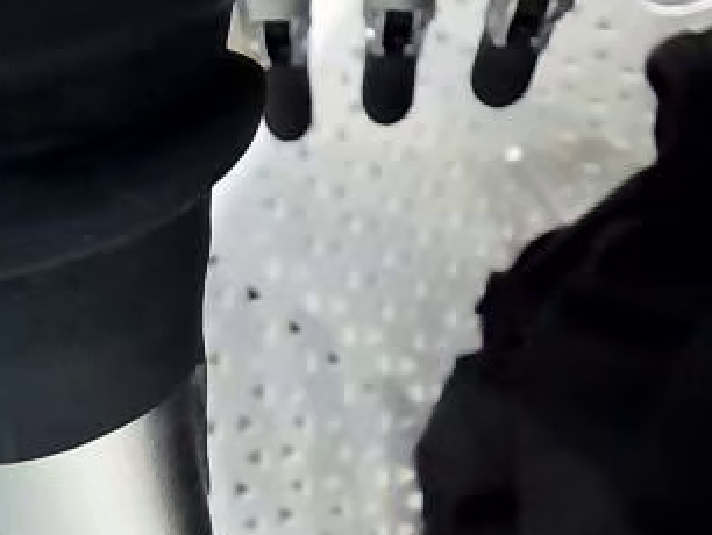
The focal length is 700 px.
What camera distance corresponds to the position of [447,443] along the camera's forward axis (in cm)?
21.3

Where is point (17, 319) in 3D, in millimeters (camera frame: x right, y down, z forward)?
(-29, 4, 62)

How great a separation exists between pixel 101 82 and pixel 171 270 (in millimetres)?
22

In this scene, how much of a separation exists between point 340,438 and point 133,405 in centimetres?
14.9

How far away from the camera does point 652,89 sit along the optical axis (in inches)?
8.51

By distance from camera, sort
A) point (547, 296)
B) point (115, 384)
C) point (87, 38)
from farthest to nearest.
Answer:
point (547, 296)
point (115, 384)
point (87, 38)

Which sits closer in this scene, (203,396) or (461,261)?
(203,396)

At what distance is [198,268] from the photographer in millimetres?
74

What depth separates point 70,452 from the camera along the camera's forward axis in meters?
0.07

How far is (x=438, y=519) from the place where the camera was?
20.8 centimetres

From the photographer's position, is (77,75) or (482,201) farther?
(482,201)

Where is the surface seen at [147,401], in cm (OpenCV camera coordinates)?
(-2.1, 1.3, 7.4)

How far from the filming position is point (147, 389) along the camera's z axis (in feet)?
0.24

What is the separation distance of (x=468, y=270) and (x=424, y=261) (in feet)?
0.05

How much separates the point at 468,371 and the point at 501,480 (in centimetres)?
3.6

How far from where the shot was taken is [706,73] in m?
0.19

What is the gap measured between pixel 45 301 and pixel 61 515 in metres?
0.03

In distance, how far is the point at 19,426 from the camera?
0.07m

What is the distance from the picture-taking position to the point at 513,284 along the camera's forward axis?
0.720 ft

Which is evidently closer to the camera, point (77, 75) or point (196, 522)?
point (77, 75)

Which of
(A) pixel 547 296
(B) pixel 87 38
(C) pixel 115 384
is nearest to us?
(B) pixel 87 38

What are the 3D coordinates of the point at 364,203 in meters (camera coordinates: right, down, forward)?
(0.002, -0.021, 0.227)
